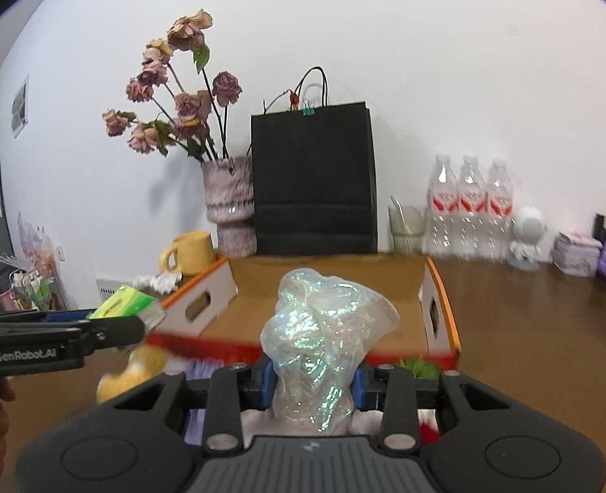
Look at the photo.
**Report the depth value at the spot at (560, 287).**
approximately 0.425 m

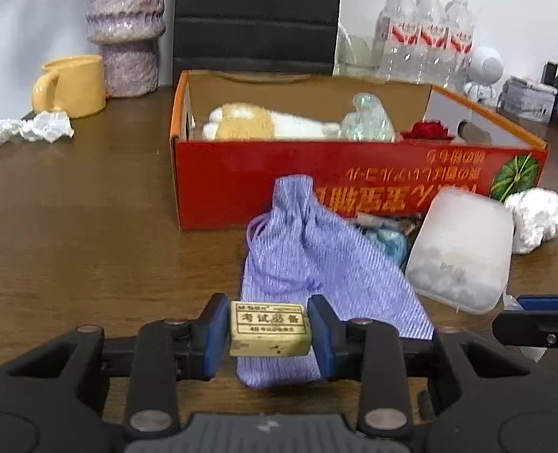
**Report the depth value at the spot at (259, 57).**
approximately 0.581 m

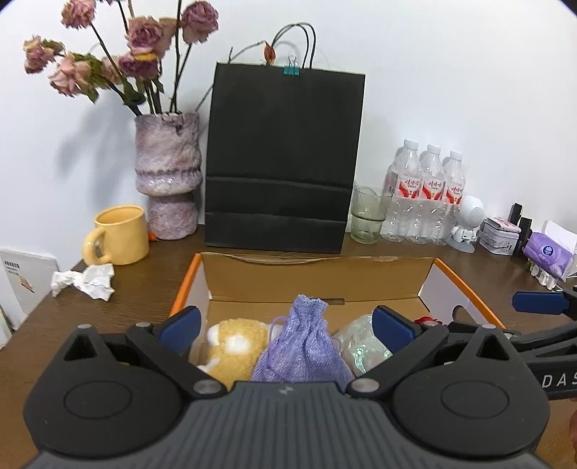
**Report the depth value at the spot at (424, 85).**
approximately 0.468 m

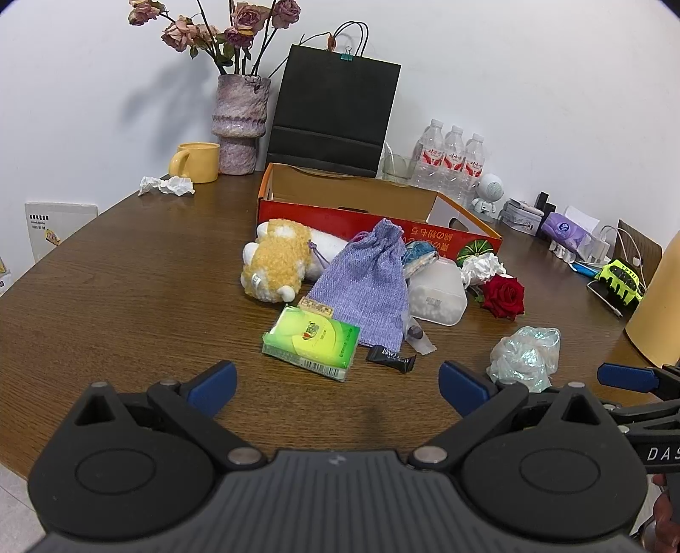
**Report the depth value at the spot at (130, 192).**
approximately 0.782 m

